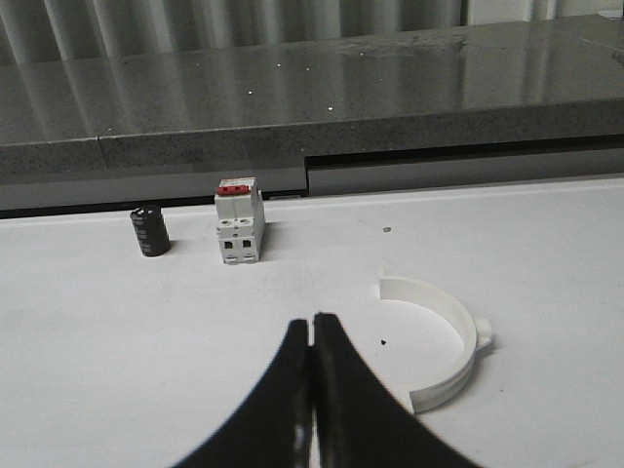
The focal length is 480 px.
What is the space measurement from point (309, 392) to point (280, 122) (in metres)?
0.48

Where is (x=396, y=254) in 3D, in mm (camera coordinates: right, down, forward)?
(84, 31, 462)

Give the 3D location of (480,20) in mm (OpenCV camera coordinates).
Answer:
(350, -412, 989)

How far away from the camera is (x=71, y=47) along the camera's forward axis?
1.01 m

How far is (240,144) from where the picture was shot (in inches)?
21.15

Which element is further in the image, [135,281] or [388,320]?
[135,281]

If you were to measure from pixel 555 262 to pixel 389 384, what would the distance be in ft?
0.68

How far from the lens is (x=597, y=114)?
512mm

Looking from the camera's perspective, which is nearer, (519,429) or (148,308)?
(519,429)

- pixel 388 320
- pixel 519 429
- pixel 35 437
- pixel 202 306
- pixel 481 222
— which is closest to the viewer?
pixel 519 429

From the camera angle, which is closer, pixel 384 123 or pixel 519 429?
pixel 519 429

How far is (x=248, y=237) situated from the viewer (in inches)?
17.97

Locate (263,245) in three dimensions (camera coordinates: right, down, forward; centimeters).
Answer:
(-4.7, 2.3, 49.8)

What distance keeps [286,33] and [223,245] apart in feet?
2.20

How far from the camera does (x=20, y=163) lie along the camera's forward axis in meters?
0.55

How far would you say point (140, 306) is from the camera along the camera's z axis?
0.43 m

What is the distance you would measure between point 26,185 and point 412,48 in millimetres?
636

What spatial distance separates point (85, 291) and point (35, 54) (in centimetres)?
78.9

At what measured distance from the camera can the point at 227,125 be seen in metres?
0.54

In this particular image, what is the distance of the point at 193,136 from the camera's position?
0.53 metres

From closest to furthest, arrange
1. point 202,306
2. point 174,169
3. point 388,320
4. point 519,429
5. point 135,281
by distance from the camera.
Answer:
point 519,429
point 388,320
point 202,306
point 135,281
point 174,169

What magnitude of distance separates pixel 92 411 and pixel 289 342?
29.0cm

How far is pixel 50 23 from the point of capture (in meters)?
1.00
